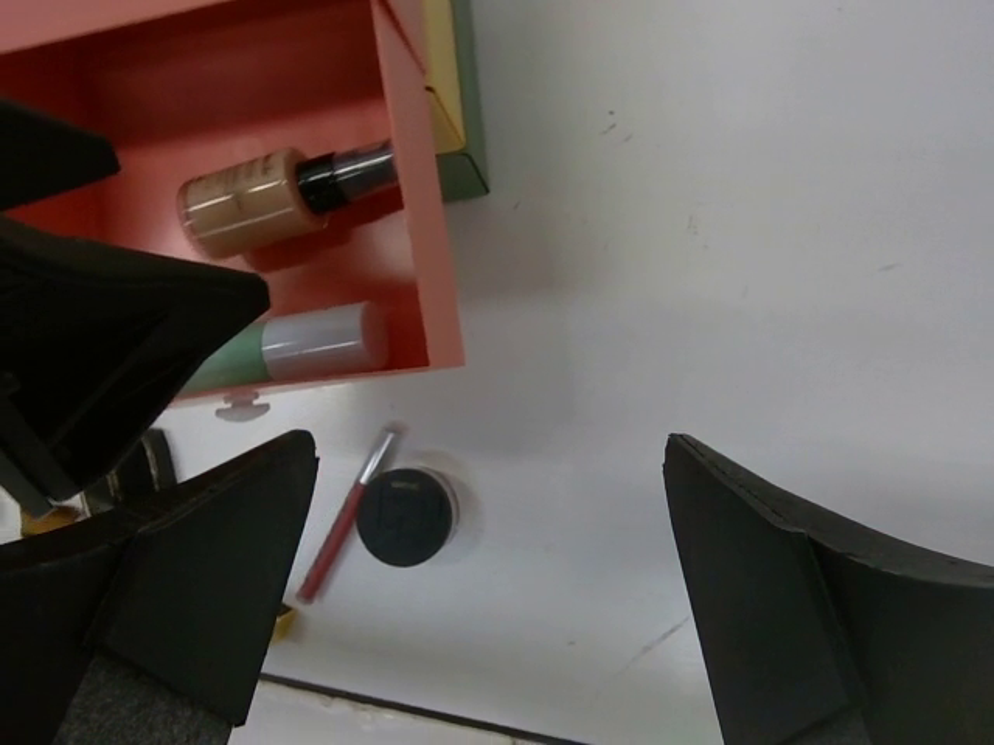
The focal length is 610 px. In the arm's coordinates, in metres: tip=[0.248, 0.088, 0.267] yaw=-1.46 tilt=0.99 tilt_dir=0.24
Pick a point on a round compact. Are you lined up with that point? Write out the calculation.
Round compact: at (409, 511)
Where the gripper would land if lowered straight down: (579, 437)
Gap right in the picture ≈ -0.106 m
Gap up in the picture ≈ -0.047 m
Picture right, in the arm's axes = (cos(yaw), sin(yaw)) = (cos(-1.46), sin(-1.46)) = (0.111, -0.994)
Picture up, in the arm's axes = (-sin(yaw), cos(yaw)) = (0.994, 0.111)
Move = gap right × picture right + gap up × picture up = -0.106 × (0.111, -0.994) + (-0.047) × (0.994, 0.111) = (-0.058, 0.100) m
New position = tip + move = (0.248, 0.088) + (-0.058, 0.100) = (0.190, 0.188) m
Length of the move = √((-0.058)² + 0.100²) = 0.116 m
Lined up (within 0.02 m)? 0.116 ≥ 0.02, so no
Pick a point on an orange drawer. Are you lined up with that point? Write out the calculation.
Orange drawer: at (205, 89)
Where the gripper would land if lowered straight down: (579, 437)
Gap right in the picture ≈ -0.158 m
Gap up in the picture ≈ 0.161 m
Picture right, in the arm's axes = (cos(yaw), sin(yaw)) = (cos(-1.46), sin(-1.46)) = (0.111, -0.994)
Picture up, in the arm's axes = (-sin(yaw), cos(yaw)) = (0.994, 0.111)
Move = gap right × picture right + gap up × picture up = -0.158 × (0.111, -0.994) + 0.161 × (0.994, 0.111) = (0.142, 0.175) m
New position = tip + move = (0.248, 0.088) + (0.142, 0.175) = (0.390, 0.263) m
Length of the move = √(0.142² + 0.175²) = 0.225 m
Lined up (within 0.02 m)? 0.225 ≥ 0.02, so no
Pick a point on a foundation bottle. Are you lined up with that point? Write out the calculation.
Foundation bottle: at (274, 197)
Where the gripper would land if lowered straight down: (579, 437)
Gap right in the picture ≈ -0.108 m
Gap up in the picture ≈ 0.098 m
Picture right, in the arm's axes = (cos(yaw), sin(yaw)) = (cos(-1.46), sin(-1.46)) = (0.111, -0.994)
Picture up, in the arm's axes = (-sin(yaw), cos(yaw)) = (0.994, 0.111)
Move = gap right × picture right + gap up × picture up = -0.108 × (0.111, -0.994) + 0.098 × (0.994, 0.111) = (0.085, 0.118) m
New position = tip + move = (0.248, 0.088) + (0.085, 0.118) = (0.333, 0.206) m
Length of the move = √(0.085² + 0.118²) = 0.145 m
Lined up (within 0.02 m)? 0.145 ≥ 0.02, so no
